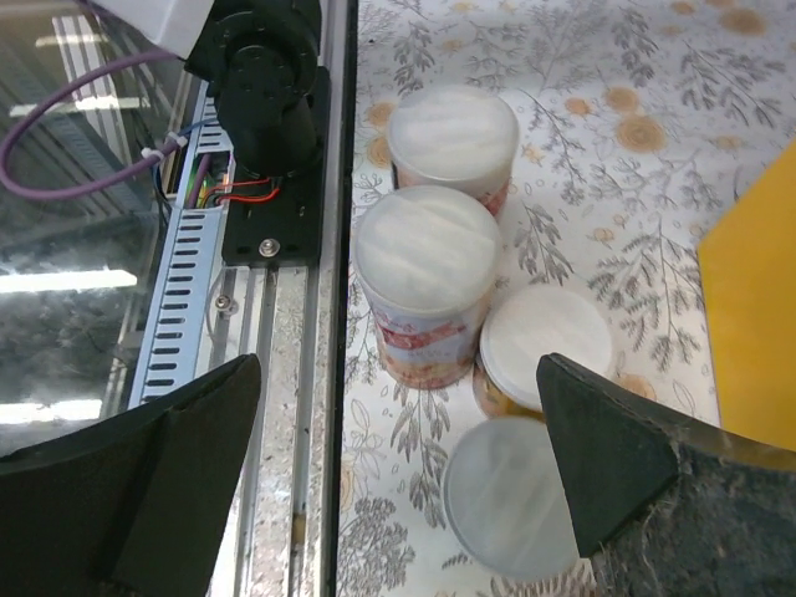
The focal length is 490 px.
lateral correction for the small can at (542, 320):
7cm to the right
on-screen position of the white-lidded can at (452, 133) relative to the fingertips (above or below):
Above
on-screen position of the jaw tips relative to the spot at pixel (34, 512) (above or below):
Above
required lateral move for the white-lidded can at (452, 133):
Right
